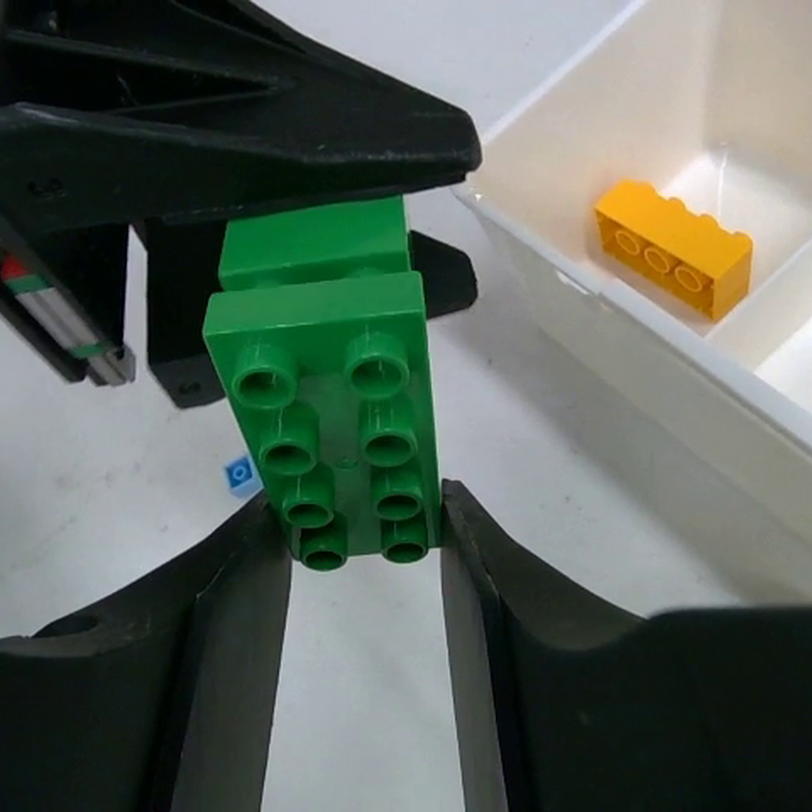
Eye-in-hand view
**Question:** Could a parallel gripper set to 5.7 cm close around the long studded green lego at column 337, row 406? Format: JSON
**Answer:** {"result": true}

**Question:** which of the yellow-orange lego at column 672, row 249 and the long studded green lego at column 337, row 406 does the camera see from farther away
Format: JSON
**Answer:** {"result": "yellow-orange lego"}

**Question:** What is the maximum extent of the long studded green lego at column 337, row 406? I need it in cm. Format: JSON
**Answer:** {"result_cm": 6.7}

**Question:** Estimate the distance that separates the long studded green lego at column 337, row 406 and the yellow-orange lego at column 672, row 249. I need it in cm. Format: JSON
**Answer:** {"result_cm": 20.4}

